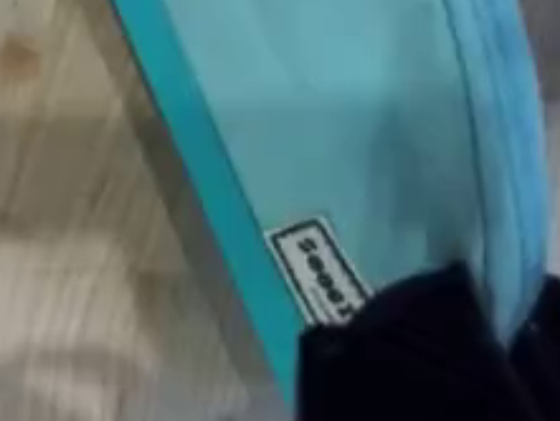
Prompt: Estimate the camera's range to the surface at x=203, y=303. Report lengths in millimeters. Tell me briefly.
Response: About 262 mm.

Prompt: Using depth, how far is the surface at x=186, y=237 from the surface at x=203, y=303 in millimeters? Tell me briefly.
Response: Best guess: 19 mm.

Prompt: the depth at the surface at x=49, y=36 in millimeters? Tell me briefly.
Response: I'd say 257 mm.

